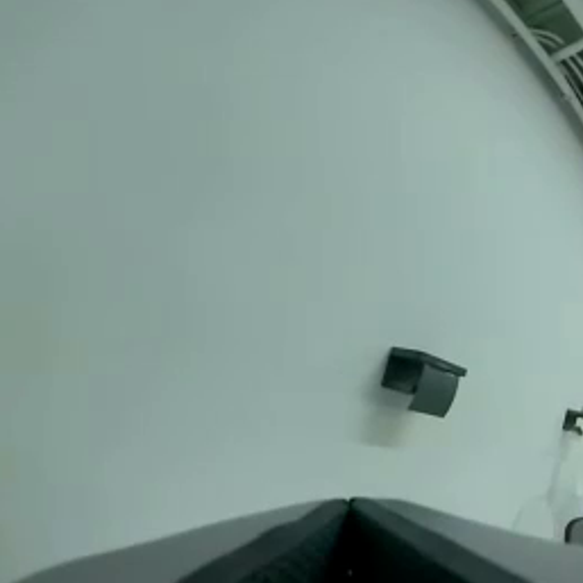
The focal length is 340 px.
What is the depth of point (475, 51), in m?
0.979
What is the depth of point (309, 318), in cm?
70.1
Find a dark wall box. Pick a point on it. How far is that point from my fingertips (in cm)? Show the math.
Where the fingertips would meet: at (366, 492), depth ≈ 11.0 cm
Dark wall box: at (423, 379), depth ≈ 73.4 cm
Forward = object depth - fingertip depth = 73.4 - 11.0 = 62.4 cm
Right of the fingertips ≈ 16.8 cm
Down from the fingertips ≈ 4.5 cm
Straight-line distance = √(forward² + right² + down²) = √(62.4² + 16.8² + 4.5²) = 64.8 cm
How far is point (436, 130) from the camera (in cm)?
87.7
